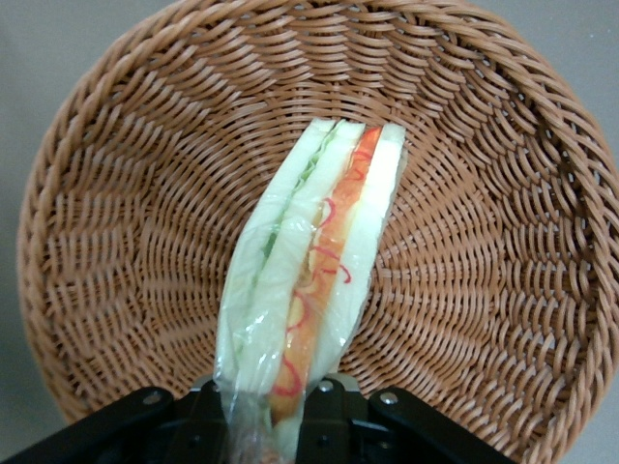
<question>Using depth, how far is the point at column 509, row 342 from the point at column 460, row 391? Give it in centimeters. Round it. Leave out the unit.</question>
<answer>4</answer>
<question>please estimate depth for the point at column 226, row 349
Give it in centimeters. Round it. Leave out the unit.</question>
<answer>12</answer>
<question>Looking at this photo, is the point at column 276, row 346 or the point at column 502, row 284 farther from where the picture was taken?</question>
<answer>point at column 502, row 284</answer>
<question>Camera distance of the point at column 509, row 342? Give it in centimeters. Round it. Leave out the unit.</question>
<answer>21</answer>
<question>Between the point at column 502, row 284 and the point at column 226, row 349, how far is it? Give it in centimeters. Round it. Leave out the unit.</question>
<answer>17</answer>
<question>is the point at column 16, row 288 further away than 60cm from cam
Return a boolean.</question>
<answer>false</answer>
<question>does the point at column 491, row 169 sit further than 50cm away from the lens
Return a boolean.</question>
<answer>false</answer>
